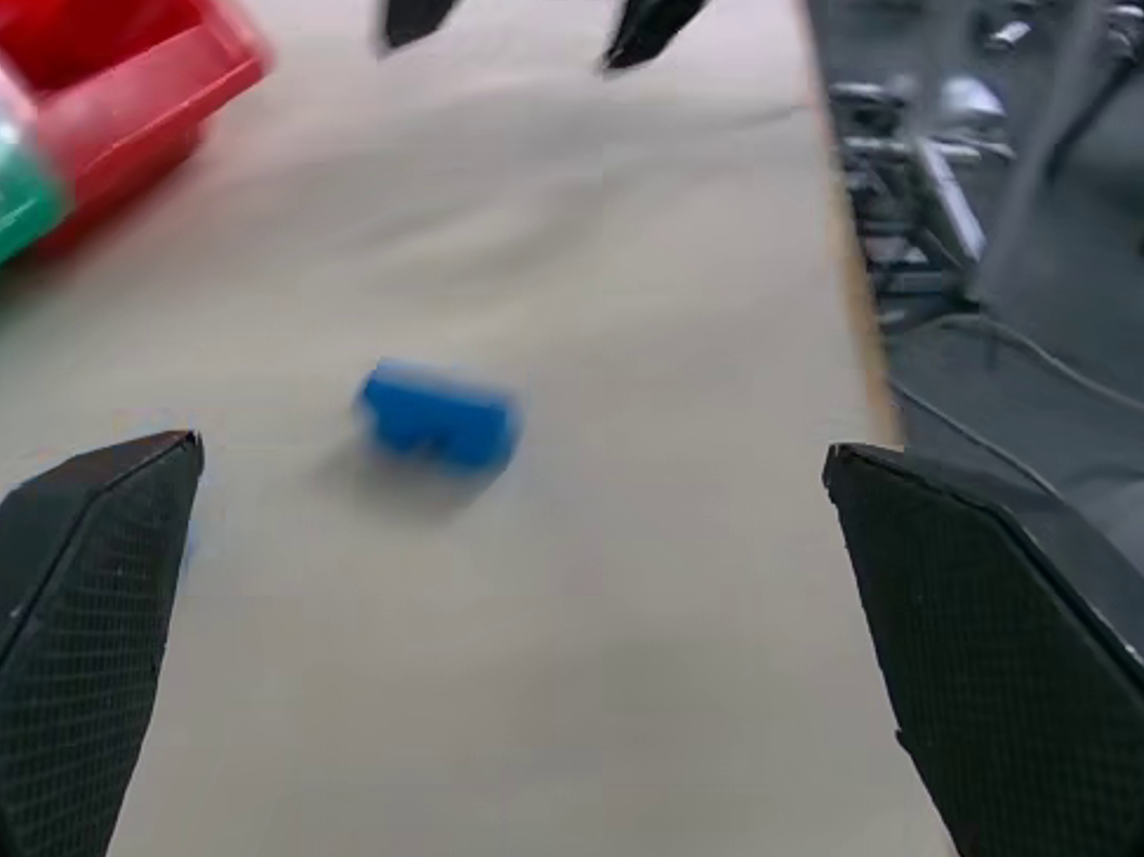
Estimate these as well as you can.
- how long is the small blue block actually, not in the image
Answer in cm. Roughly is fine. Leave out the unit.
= 4
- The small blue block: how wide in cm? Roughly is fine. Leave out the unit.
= 2
